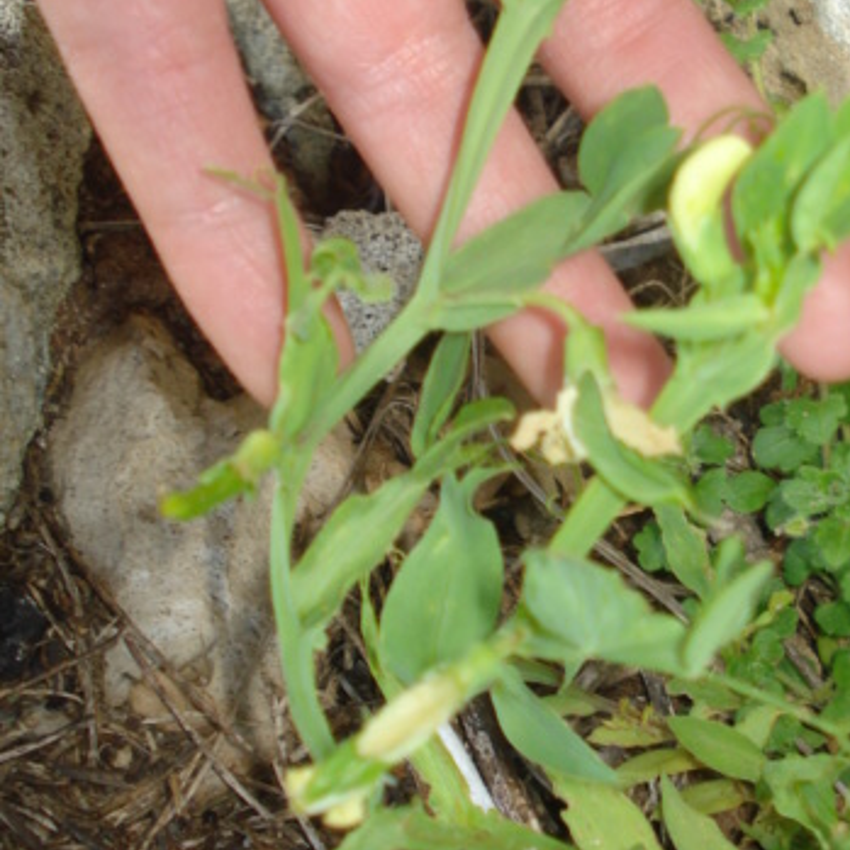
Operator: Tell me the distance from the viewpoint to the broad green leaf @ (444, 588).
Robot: 26.6 centimetres
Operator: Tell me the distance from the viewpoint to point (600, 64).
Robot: 31.2 centimetres
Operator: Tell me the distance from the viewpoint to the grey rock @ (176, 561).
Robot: 33.9 centimetres
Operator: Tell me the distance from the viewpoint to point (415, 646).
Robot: 26.7 centimetres
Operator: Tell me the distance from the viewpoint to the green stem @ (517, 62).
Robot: 27.7 centimetres
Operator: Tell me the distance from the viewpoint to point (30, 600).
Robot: 33.5 centimetres
